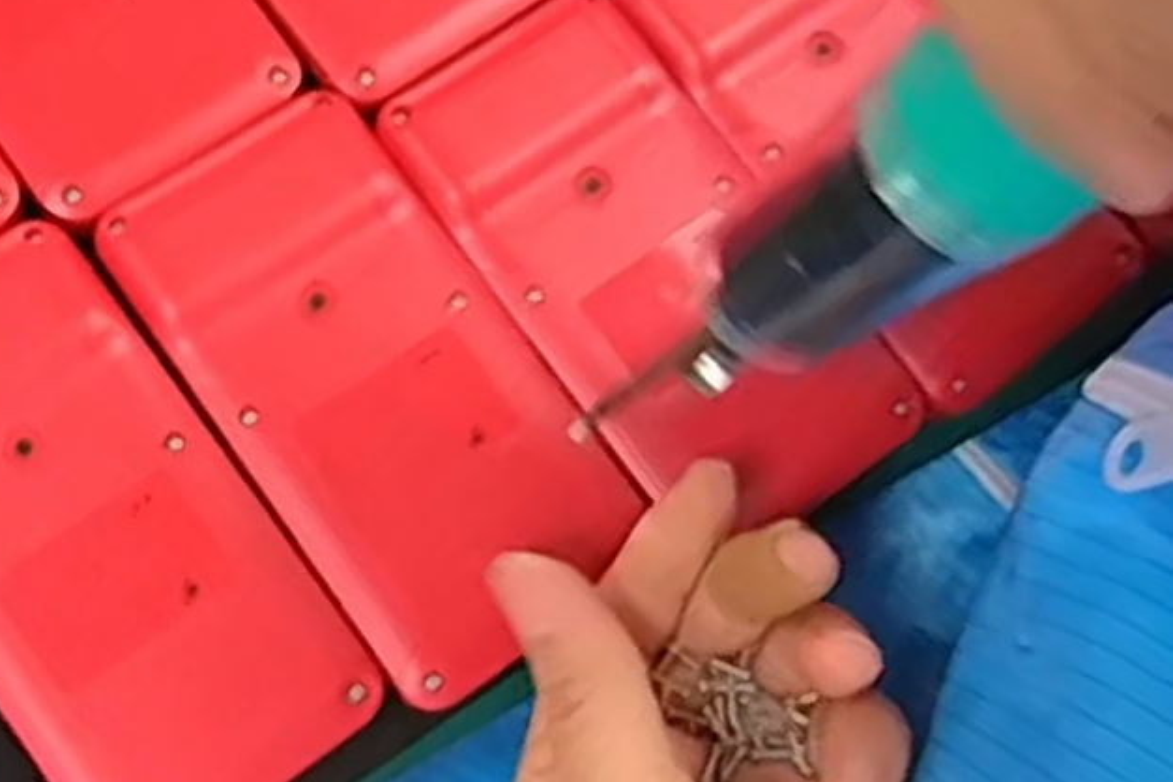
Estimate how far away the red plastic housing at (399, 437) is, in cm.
28.3
